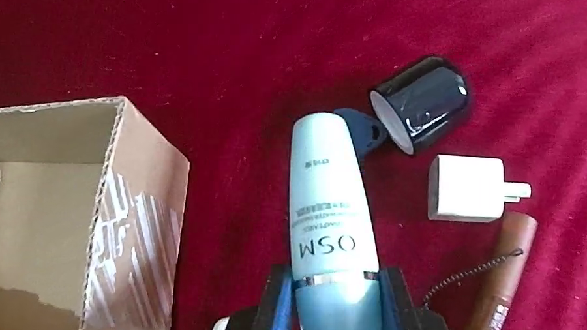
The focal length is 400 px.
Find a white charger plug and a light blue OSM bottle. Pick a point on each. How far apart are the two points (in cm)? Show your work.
White charger plug: pixel (466, 188), depth ≈ 16.4 cm
Light blue OSM bottle: pixel (335, 264), depth ≈ 11.3 cm
Gap in the image plane ≈ 5.8 cm
Depth gap = 16.4 - 11.3 = 5.1 cm
Total distance = √(gap in the image plane² + depth gap²) = √(5.8² + 5.1²) = 7.7 cm
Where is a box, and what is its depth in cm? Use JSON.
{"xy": [49, 282], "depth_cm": 17.8}
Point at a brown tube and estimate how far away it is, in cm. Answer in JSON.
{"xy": [516, 226], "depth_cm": 17.0}
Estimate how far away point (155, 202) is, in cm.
15.9
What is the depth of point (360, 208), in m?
0.124
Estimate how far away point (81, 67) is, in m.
0.220
